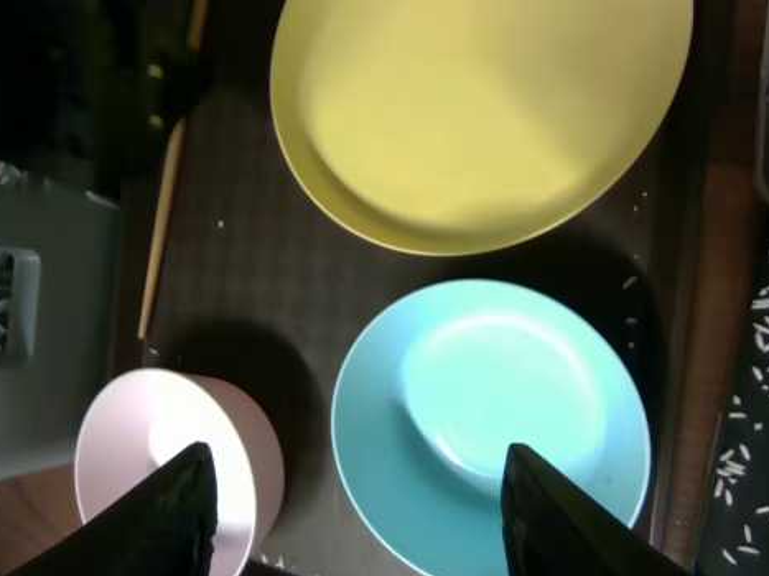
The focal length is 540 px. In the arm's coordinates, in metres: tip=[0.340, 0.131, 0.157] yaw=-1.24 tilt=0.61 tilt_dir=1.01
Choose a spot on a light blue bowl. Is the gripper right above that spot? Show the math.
Light blue bowl: at (483, 371)
Spot straight below the gripper: (498, 384)
Offset right in the image: about -0.006 m
Offset up in the image: about 0.006 m
Image right, in the arm's axes = (cos(yaw), sin(yaw)) = (cos(-1.24), sin(-1.24)) = (0.325, -0.946)
Image up, in the arm's axes = (-sin(yaw), cos(yaw)) = (0.946, 0.325)
Move = offset right * image right + offset up * image up = -0.006 * (0.325, -0.946) + 0.006 * (0.946, 0.325) = (0.004, 0.008) m
Goal = tip + move = (0.340, 0.131) + (0.004, 0.008) = (0.344, 0.139) m
Length of the move = sqrt(0.004^2 + 0.008^2) = 0.009 m
Lined up (within 0.02 m)? 0.009 < 0.02, so yes
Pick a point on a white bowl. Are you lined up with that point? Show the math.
White bowl: at (162, 410)
Spot straight below the gripper: (498, 384)
Offset right in the image: about -0.186 m
Offset up in the image: about -0.025 m
Image right, in the arm's axes = (cos(yaw), sin(yaw)) = (cos(-1.24), sin(-1.24)) = (0.325, -0.946)
Image up, in the arm's axes = (-sin(yaw), cos(yaw)) = (0.946, 0.325)
Move = offset right * image right + offset up * image up = -0.186 * (0.325, -0.946) + (-0.025) * (0.946, 0.325) = (-0.084, 0.168) m
Goal = tip + move = (0.340, 0.131) + (-0.084, 0.168) = (0.256, 0.299) m
Length of the move = sqrt((-0.084)^2 + 0.168^2) = 0.188 m
Lined up (within 0.02 m)? 0.188 >= 0.02, so no
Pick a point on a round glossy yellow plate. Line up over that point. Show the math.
Round glossy yellow plate: at (468, 109)
Spot straight below the gripper: (498, 384)
Offset right in the image: about -0.013 m
Offset up in the image: about 0.127 m
Image right, in the arm's axes = (cos(yaw), sin(yaw)) = (cos(-1.24), sin(-1.24)) = (0.325, -0.946)
Image up, in the arm's axes = (-sin(yaw), cos(yaw)) = (0.946, 0.325)
Move = offset right * image right + offset up * image up = -0.013 * (0.325, -0.946) + 0.127 * (0.946, 0.325) = (0.116, 0.054) m
Goal = tip + move = (0.340, 0.131) + (0.116, 0.054) = (0.456, 0.185) m
Length of the move = sqrt(0.116^2 + 0.054^2) = 0.128 m
Lined up to begin with (within 0.02 m)? 0.128 >= 0.02, so no
